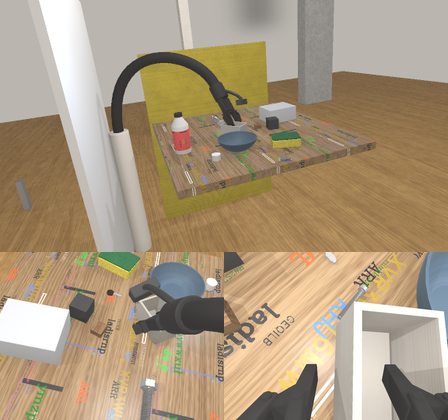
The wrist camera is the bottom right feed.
Query: distance camera the bin at column 382, row 345
Result: Around 5.1 inches.
Query: What depth would a depth sensor at the camera report for the bolt at column 355, row 298?
Result: Approximately 5.0 inches.
Query: What's the distance from my viewpoint to pixel column 368, row 299?
Result: Its depth is about 5.4 inches.
Query: Do you think pixel column 335, row 314 or pixel column 404, row 363 is closer to the camera?
Result: pixel column 404, row 363
